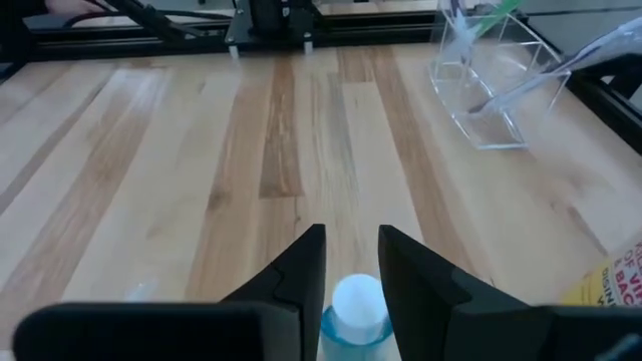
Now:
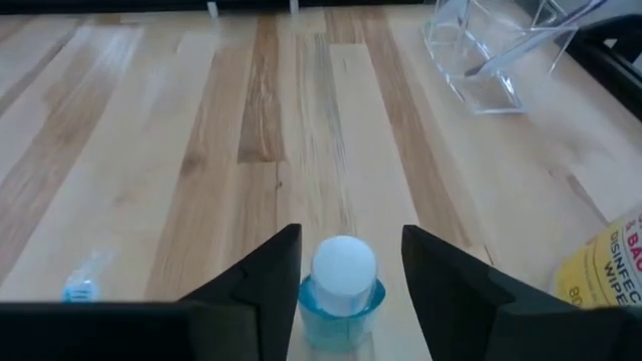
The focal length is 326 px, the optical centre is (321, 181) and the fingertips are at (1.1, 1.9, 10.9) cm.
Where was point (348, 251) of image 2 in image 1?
[363, 288]
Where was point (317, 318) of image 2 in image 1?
[337, 346]
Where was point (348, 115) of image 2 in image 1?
[360, 151]
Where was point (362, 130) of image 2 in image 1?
[373, 165]
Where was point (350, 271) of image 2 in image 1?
[365, 305]
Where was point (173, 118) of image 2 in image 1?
[199, 156]
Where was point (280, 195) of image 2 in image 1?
[298, 228]
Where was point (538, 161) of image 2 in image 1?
[540, 195]
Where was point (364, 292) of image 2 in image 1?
[377, 324]
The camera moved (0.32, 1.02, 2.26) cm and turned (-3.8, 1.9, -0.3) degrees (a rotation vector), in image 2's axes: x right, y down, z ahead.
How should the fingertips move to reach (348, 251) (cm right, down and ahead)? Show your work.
Match in image 1: (363, 288)
Lens distortion: small, but there's too little parallax to triangulate reliably
Depth ≈ 11.4 cm
Right of the camera = (x − centre x) × depth ÷ focal length = (348 − 321) × 11.4 ÷ 326 = 0.9 cm
Down from the camera = (y − centre y) × depth ÷ focal length = (251 − 181) × 11.4 ÷ 326 = 2.4 cm
From the fingertips = (right, down, depth) − fingertips = (0.9, 2.4, 11.4) − (1.1, 1.9, 10.9) = (-0.2, 0.5, 0.5) cm
Between the fingers? yes
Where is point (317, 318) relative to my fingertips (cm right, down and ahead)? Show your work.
Match in image 1: (337, 346)
Lens distortion: small
Without the rotation = (337, 346) rotated by (3.8, -1.9, 0.3) degrees = (325, 320)
Shift in x = 325 − 317 = 8 px, too small to triangulate
Depth ≈ 12.6 cm
Right of the camera = (x − centre x) × depth ÷ focal length = (317 − 321) × 12.6 ÷ 326 = -0.2 cm
Down from the camera = (y − centre y) × depth ÷ focal length = (318 − 181) × 12.6 ÷ 326 = 5.3 cm
From the fingertips = (right, down, depth) − fingertips = (-0.2, 5.3, 12.6) − (1.1, 1.9, 10.9) = (-1.3, 3.4, 1.7) cm
Between the fingers? no
